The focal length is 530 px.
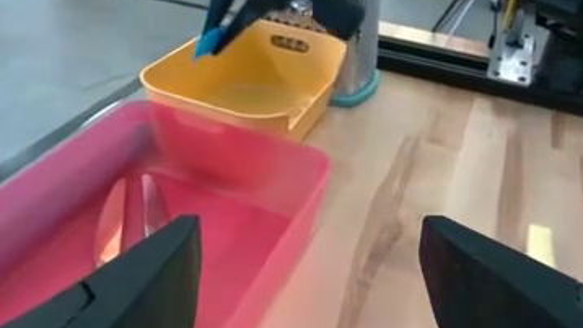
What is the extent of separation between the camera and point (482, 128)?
1.944 feet

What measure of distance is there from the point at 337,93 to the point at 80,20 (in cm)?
287.9

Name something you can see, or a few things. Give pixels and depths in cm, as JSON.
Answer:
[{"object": "pink bin", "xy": [227, 261], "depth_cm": 39.5}]

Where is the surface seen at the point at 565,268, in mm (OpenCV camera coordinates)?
(212, 81, 421)

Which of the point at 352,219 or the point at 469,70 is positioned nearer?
the point at 352,219

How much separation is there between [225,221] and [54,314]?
14.57 inches

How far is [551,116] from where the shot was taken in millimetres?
626

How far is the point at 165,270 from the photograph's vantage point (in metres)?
0.080

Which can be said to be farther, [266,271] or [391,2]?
[391,2]

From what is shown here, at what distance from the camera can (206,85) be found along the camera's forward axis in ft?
1.849

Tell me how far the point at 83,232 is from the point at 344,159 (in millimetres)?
249

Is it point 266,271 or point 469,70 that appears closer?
point 266,271

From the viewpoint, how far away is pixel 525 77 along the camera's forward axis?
2.152 feet

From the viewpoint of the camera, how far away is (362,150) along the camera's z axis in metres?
0.535

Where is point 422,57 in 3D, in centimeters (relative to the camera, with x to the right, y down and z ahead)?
(17.3, -14.1, 70.7)

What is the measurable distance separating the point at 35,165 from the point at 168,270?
13.13 inches

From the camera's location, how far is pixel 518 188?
50.4cm

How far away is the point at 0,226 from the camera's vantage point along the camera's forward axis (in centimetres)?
35.1
